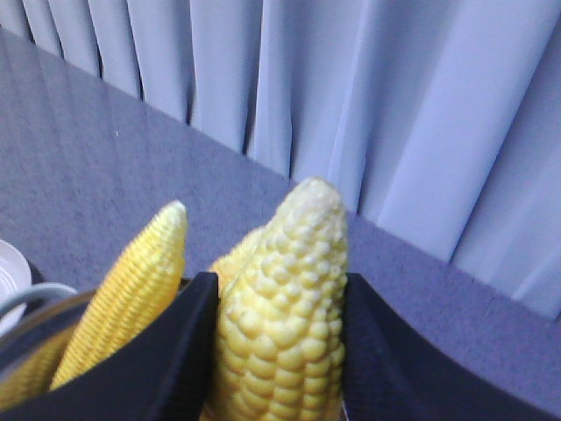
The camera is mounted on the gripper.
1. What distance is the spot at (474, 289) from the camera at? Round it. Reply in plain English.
Maybe 0.51 meters.
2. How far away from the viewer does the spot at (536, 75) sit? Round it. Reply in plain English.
The spot at (536, 75) sits about 0.39 meters away.
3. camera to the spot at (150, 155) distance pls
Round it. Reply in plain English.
It's about 0.67 meters away.
